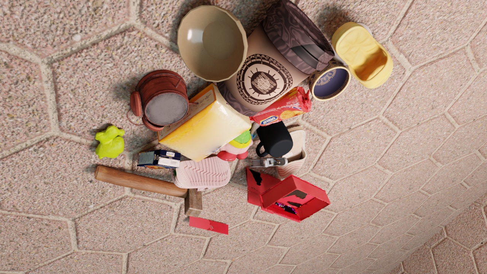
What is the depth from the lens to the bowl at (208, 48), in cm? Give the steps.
Opposite edges: (213, 5), (213, 82)
True size parallel to the image plane ≈ 15.8 cm
Size in pixels = 82 - 5 = 77 px
Focal length ≈ 350 px
Depth = focal length · true size / size in pixels = 350 · 15.8 / 77 = 71.8 cm
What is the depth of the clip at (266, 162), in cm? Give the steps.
Opposite edges: (250, 163), (288, 161)
True size parallel to the image plane ≈ 11.6 cm
Size in pixels = √((288 - 250)² + (163 - 161)²) = 38 px
Depth = focal length · true size / size in pixels = 350 · 11.6 / 38 = 106.8 cm
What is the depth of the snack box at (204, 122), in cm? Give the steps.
Opposite edges: (216, 85), (160, 143)
True size parallel to the image plane ≈ 20.5 cm
Size in pixels = √((216 - 160)² + (143 - 85)²) = 81 px
Depth = focal length · true size / size in pixels = 350 · 20.5 / 81 = 88.6 cm
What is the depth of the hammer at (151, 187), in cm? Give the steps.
Opposite edges: (94, 176), (202, 204)
True size parallel to the image plane ≈ 31.4 cm
Size in pixels = √((202 - 94)² + (204 - 176)²) = 112 px
Depth = focal length · true size / size in pixels = 350 · 31.4 / 112 = 98.1 cm
